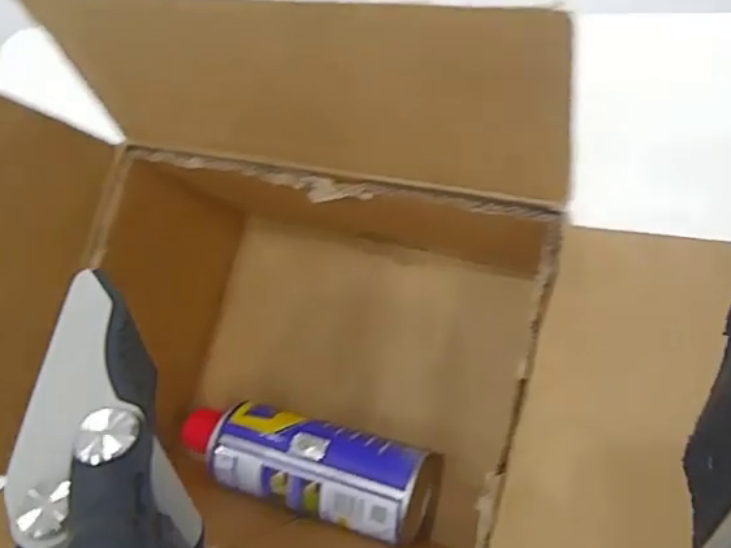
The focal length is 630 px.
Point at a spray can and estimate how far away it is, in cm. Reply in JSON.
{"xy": [354, 480], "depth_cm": 42.3}
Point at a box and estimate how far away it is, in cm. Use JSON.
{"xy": [498, 332], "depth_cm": 48.3}
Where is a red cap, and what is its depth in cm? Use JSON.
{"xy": [198, 427], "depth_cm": 48.7}
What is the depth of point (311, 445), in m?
0.442
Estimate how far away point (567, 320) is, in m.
0.315
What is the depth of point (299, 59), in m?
0.304
